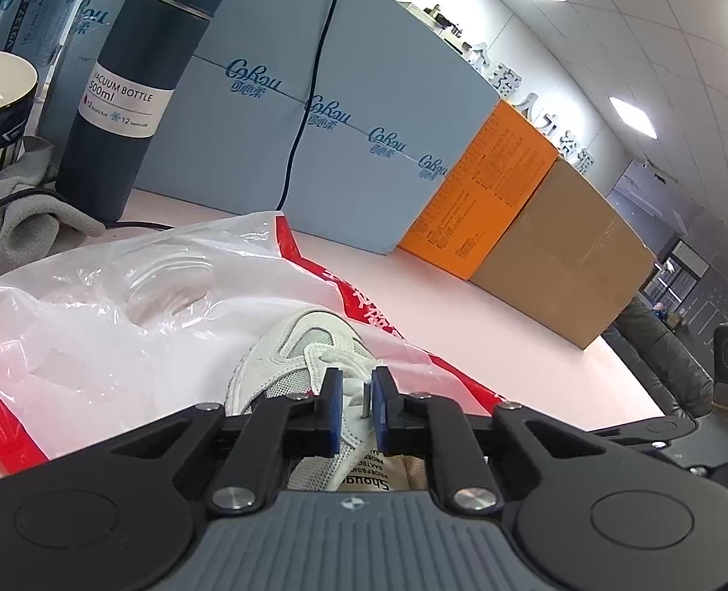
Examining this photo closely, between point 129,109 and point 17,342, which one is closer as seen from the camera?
point 17,342

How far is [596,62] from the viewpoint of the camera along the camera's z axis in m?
3.341

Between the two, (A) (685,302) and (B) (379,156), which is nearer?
(B) (379,156)

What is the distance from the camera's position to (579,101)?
14.622 feet

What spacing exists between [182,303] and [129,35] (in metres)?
0.185

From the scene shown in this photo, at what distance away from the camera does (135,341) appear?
207 mm

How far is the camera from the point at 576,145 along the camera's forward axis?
4.859 meters

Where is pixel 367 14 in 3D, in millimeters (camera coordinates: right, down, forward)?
(5, -267, 327)

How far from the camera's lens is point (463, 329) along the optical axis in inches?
21.15

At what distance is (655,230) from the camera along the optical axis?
5353mm

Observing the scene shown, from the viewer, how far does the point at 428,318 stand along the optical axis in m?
0.501

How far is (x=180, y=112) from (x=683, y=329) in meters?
6.743

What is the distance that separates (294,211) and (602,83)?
16.226 feet

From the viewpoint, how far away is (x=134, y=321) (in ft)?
0.707

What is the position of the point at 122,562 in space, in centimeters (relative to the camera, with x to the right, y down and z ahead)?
(-3.2, 3.7, 4.0)

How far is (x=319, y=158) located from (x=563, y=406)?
46.9cm

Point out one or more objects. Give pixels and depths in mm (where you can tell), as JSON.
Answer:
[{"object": "plastic bag", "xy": [94, 318], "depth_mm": 185}, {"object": "white shoe", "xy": [297, 362]}]

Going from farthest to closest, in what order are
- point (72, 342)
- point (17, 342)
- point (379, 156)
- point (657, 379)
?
point (657, 379), point (379, 156), point (72, 342), point (17, 342)
